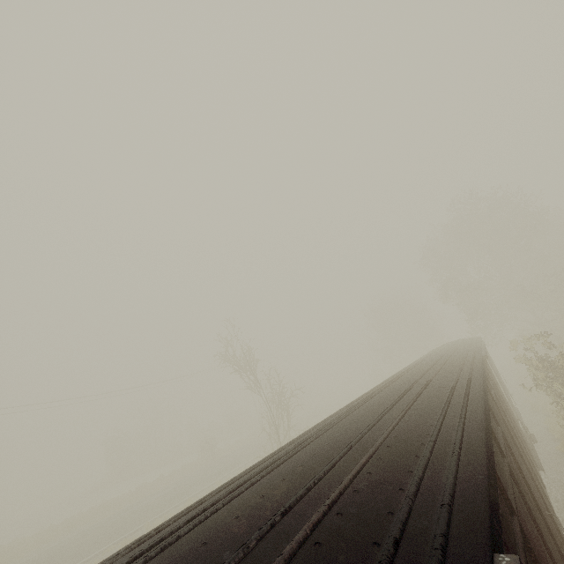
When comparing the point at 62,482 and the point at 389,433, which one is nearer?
the point at 389,433

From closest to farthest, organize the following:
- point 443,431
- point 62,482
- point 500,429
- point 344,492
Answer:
point 344,492 → point 443,431 → point 500,429 → point 62,482

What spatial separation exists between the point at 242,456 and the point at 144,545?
32023mm

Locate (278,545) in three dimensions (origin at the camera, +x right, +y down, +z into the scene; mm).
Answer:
(-20, 1702, 1818)

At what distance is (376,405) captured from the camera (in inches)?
205

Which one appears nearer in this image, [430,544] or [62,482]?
[430,544]

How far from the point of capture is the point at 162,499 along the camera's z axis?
76.4ft

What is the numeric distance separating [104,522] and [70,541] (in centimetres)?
243

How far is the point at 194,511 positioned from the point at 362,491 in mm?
1949

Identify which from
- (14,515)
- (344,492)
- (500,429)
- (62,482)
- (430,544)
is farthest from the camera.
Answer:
(62,482)

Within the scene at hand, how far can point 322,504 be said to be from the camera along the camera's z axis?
216cm

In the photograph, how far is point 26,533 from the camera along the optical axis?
28000 millimetres

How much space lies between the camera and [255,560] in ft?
5.67

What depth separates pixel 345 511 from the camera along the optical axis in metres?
2.07

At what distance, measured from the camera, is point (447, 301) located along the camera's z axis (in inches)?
1137

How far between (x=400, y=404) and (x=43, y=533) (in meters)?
34.9

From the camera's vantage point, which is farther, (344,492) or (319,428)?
(319,428)

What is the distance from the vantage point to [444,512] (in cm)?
186

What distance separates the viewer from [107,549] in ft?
56.4
